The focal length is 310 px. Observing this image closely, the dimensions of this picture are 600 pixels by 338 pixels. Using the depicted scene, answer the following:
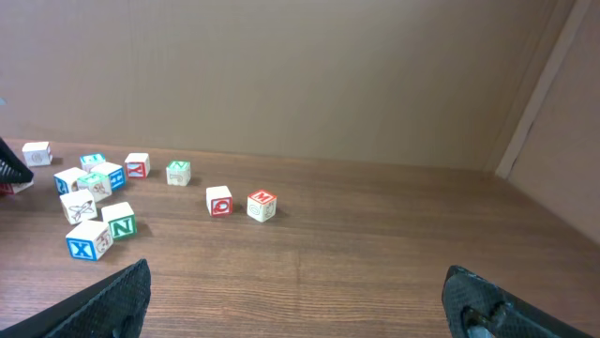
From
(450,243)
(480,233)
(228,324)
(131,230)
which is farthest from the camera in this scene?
(480,233)

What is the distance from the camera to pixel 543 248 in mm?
448

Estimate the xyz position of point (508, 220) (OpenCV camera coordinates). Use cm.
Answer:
(35.7, 8.8, 51.0)

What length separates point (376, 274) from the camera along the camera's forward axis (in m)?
0.36

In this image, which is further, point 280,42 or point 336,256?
point 280,42

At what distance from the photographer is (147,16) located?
19.91 inches

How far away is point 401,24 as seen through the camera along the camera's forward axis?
21.45 inches

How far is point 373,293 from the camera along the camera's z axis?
0.33m

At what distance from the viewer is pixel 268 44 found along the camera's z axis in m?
0.54

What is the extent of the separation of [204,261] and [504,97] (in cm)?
64.8

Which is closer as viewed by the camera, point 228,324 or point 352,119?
point 228,324

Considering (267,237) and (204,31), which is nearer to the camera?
(267,237)

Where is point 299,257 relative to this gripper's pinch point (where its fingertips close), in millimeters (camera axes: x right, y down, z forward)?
(3, 75, 276)

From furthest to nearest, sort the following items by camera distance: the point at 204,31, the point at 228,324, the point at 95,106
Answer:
1. the point at 95,106
2. the point at 204,31
3. the point at 228,324

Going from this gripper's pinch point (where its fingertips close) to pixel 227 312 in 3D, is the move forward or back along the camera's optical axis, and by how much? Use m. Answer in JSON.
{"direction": "forward", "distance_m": 0.196}

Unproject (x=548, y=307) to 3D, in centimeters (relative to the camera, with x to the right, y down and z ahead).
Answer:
(28.7, 15.9, 34.3)

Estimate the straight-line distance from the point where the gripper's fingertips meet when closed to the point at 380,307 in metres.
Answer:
0.26

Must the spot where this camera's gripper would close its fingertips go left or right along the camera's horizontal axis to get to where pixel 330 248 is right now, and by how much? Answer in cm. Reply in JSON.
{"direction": "right", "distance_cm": 4.3}

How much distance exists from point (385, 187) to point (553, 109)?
0.36m

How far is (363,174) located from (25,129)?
2.148 feet

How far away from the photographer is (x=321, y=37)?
1.781 ft

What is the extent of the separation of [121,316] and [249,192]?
0.42 meters

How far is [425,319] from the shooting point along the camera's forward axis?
309mm

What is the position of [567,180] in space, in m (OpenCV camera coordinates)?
(0.486, 0.023, 0.542)

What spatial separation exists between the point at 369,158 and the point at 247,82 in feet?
0.99

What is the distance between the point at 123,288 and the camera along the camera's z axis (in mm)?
80

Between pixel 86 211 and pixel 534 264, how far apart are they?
597 mm
